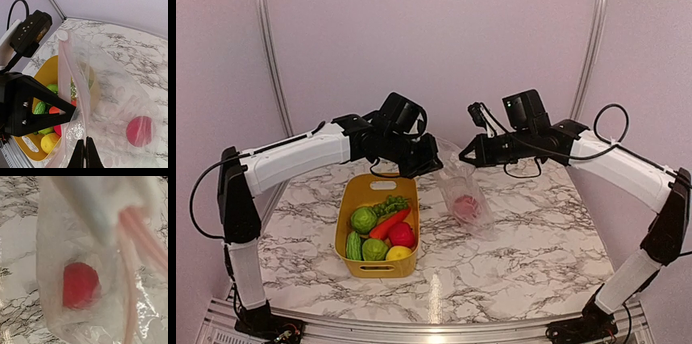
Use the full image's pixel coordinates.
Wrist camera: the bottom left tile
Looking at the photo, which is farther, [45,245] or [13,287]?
[45,245]

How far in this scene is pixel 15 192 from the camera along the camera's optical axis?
0.998 ft

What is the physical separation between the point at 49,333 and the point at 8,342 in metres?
0.08

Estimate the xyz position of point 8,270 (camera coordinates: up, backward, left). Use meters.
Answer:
(-0.016, -0.281, 0.126)

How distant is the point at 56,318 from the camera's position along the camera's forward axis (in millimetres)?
293

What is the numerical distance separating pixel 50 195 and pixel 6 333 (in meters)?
0.26

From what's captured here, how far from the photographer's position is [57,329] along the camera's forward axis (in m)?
0.30

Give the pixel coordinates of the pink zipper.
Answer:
(130, 314)

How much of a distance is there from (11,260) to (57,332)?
0.14m

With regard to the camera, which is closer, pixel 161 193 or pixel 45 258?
pixel 45 258

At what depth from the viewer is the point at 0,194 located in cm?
28.9

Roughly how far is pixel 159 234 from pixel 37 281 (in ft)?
1.28

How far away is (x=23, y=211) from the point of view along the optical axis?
30.9 centimetres

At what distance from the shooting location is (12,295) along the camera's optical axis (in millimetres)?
277

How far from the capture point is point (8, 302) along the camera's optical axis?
271 millimetres

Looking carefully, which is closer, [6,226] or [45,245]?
[6,226]

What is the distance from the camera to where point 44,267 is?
1.027 ft

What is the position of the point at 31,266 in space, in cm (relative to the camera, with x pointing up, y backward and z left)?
(-1.0, -30.2, 9.2)
